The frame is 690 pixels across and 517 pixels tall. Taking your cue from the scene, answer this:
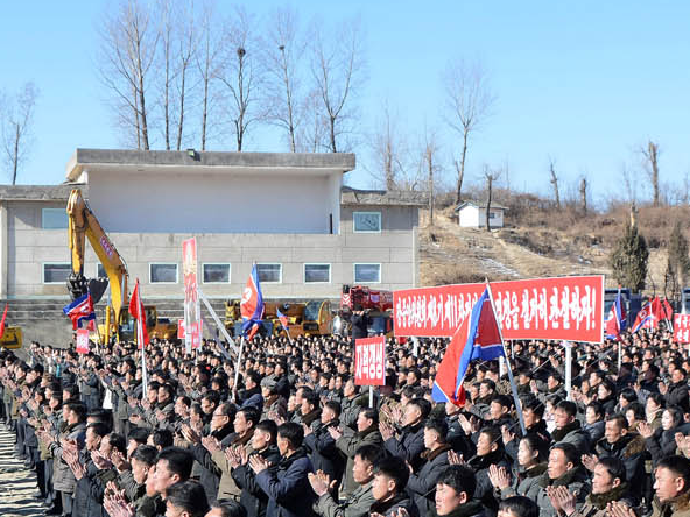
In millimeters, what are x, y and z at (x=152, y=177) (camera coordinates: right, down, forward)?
(-9257, -3852, 56373)

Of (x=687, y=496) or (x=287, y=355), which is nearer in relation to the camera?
(x=687, y=496)

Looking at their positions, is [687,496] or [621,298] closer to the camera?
[687,496]

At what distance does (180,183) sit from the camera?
56.7 metres

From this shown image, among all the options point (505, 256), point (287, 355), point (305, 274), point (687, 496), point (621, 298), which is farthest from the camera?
point (505, 256)

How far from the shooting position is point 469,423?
37.7ft

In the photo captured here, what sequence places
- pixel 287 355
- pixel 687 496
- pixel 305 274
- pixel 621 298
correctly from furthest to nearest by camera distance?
1. pixel 305 274
2. pixel 621 298
3. pixel 287 355
4. pixel 687 496

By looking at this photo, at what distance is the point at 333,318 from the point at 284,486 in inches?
1507

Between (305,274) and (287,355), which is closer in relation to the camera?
(287,355)

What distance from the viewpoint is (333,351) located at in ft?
86.4

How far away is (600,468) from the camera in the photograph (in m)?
6.86

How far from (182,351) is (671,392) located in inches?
674

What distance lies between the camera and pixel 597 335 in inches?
456

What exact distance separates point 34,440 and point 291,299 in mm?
36843

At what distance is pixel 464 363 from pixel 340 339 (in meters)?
24.2

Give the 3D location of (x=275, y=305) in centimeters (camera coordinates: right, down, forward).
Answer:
(-294, 203, 4941)

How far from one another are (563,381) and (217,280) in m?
36.3

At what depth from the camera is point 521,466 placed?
27.7 ft

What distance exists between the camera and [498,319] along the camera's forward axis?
13.1m

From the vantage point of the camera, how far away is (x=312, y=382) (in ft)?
63.6

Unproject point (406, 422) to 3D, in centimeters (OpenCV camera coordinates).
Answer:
(62, 167, 1169)

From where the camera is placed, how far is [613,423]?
33.2 ft

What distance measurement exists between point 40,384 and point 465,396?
6512 mm
